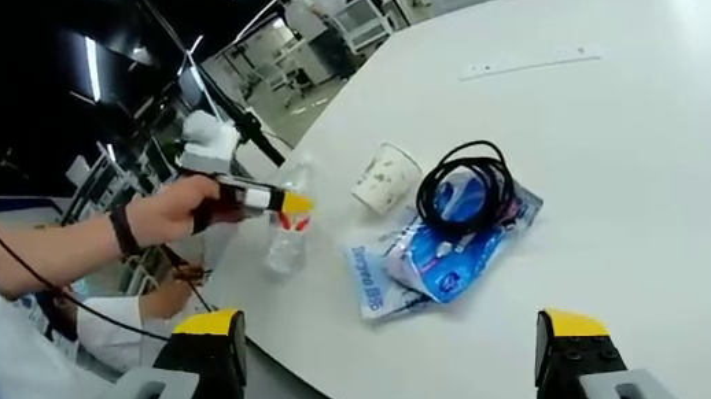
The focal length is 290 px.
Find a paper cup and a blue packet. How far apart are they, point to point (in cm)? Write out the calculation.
Paper cup: at (391, 173), depth ≈ 36.3 cm
Blue packet: at (438, 268), depth ≈ 26.4 cm
Difference across the image ≈ 10.2 cm
Depth difference = 36.3 - 26.4 = 9.9 cm
Distance = sqrt(difference across the image^2 + depth difference^2) = sqrt(10.2^2 + 9.9^2) = 14.2 cm
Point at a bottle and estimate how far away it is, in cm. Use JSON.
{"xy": [282, 258], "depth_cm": 42.2}
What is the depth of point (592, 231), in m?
0.22
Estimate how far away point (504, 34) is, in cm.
60.1
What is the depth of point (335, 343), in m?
0.29
